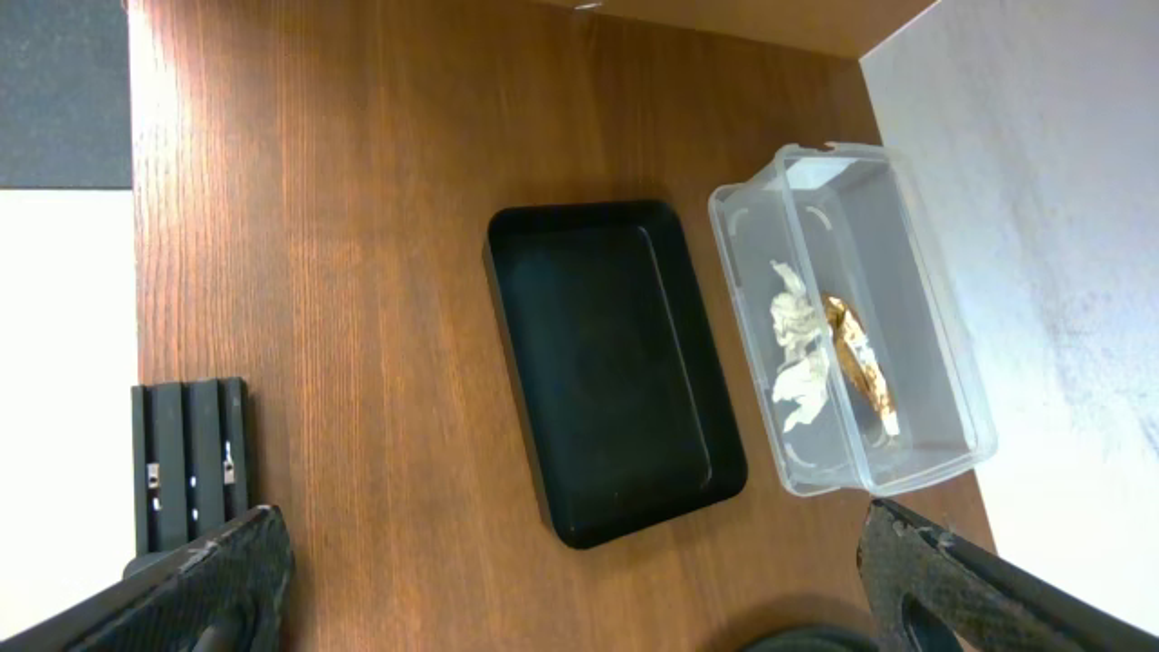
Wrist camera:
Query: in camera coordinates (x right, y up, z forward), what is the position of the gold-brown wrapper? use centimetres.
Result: (28.9, -4.8, 60.2)
